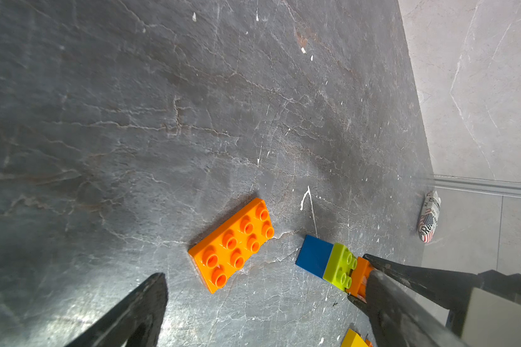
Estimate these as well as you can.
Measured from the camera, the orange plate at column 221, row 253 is 14.3 cm away.
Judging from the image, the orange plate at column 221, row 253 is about 6.2 cm long.
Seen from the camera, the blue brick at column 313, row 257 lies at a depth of 20.7 cm.
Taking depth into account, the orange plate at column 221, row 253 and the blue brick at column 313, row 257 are 10.4 cm apart.
